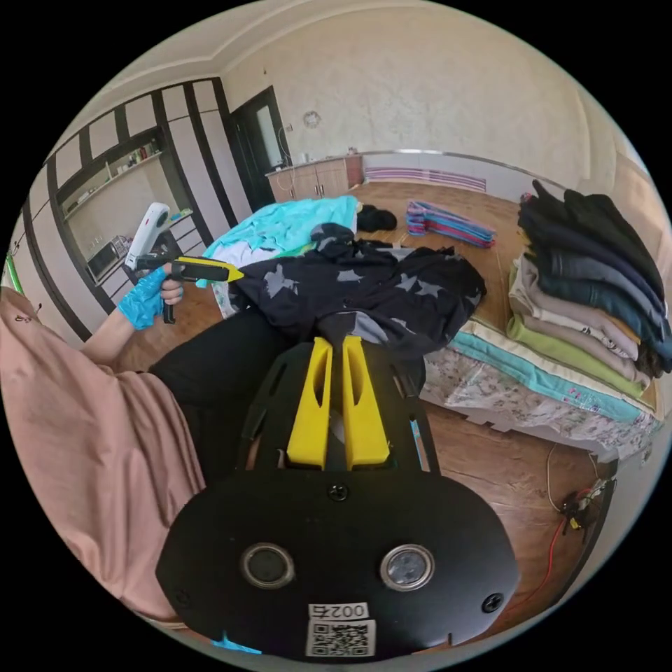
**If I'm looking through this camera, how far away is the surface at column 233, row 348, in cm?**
Roughly 35.2 cm.

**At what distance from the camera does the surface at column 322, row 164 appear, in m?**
Roughly 1.763 m.

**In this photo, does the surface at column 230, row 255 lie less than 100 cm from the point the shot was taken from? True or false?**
True.

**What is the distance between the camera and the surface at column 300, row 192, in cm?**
Roughly 217.9 cm.

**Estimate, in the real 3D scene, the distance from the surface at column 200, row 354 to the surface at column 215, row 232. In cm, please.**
Roughly 360.3 cm.

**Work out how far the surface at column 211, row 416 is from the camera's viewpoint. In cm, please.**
Roughly 25.5 cm.

